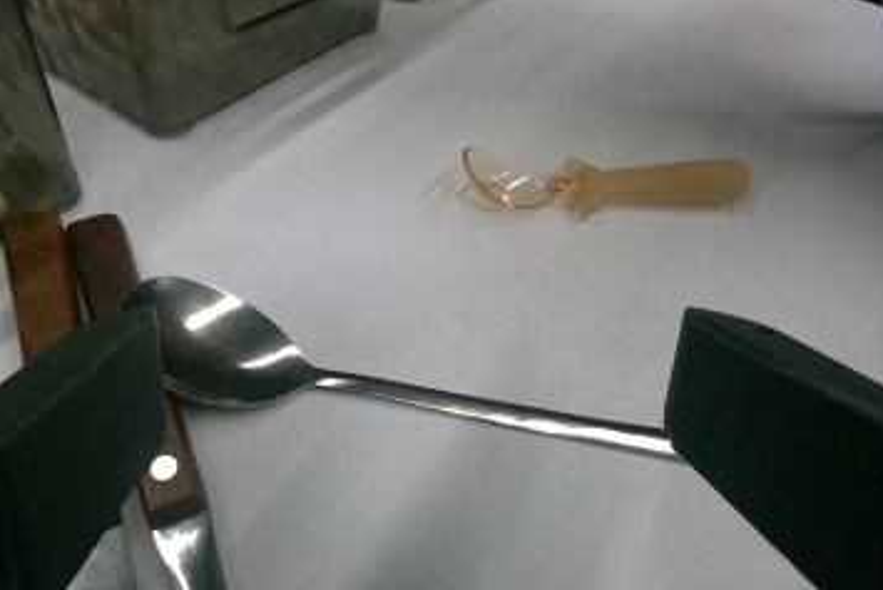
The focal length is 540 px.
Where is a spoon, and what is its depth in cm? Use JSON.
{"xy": [697, 185], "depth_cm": 21.9}
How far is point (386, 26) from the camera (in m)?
0.294
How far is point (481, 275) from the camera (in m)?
0.185
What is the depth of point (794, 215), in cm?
23.0
